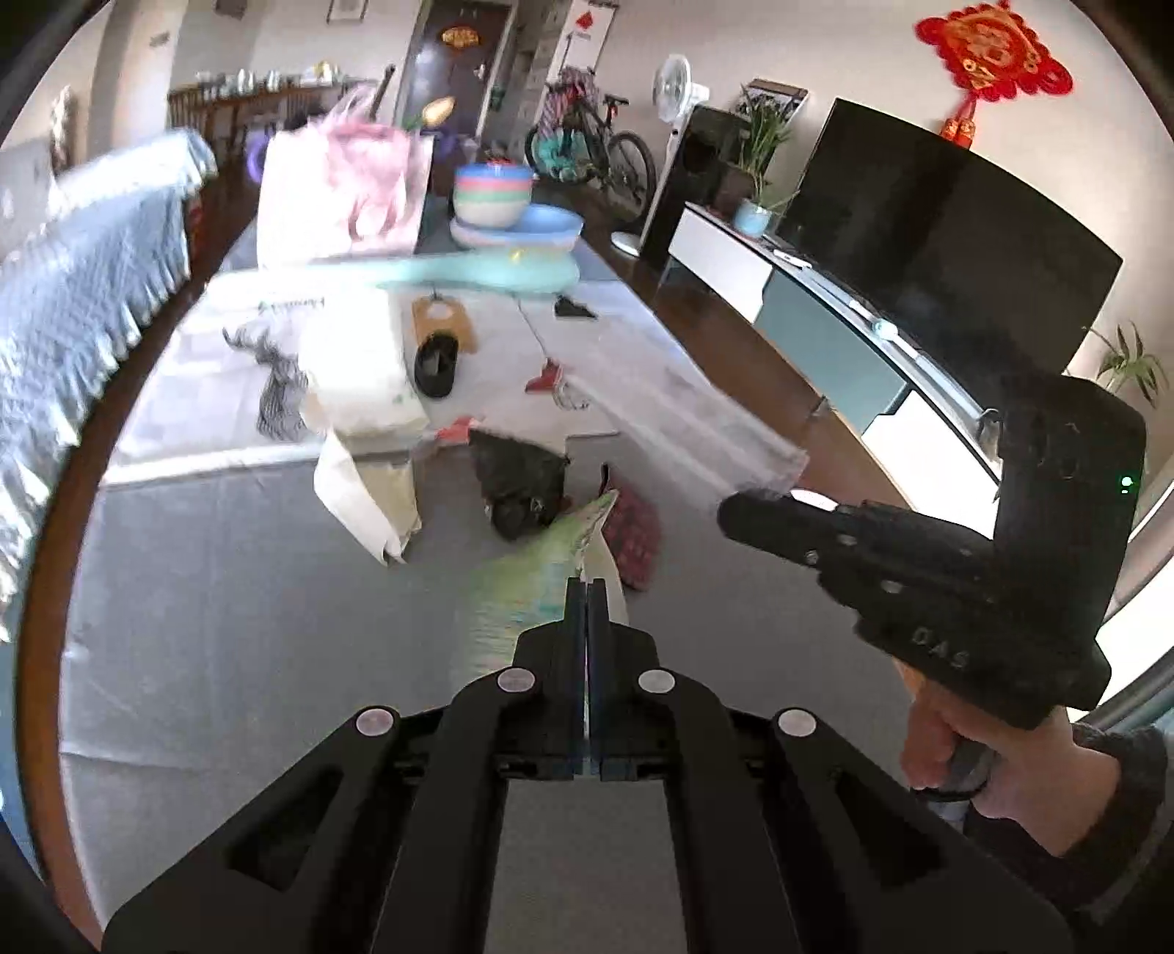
**Would you need to subtract from the cream paper bag at (367, 500)'s x-coordinate to reach the centre's x?
A. yes B. no**
B.

**Would cropping away the right half of the photo leave the white tissue pack in it?
A. yes B. no**
A.

**If a grasp were aimed at the exact centre of this view, on which side of the white tissue pack would the gripper close, left or right?
A. right B. left**
A.

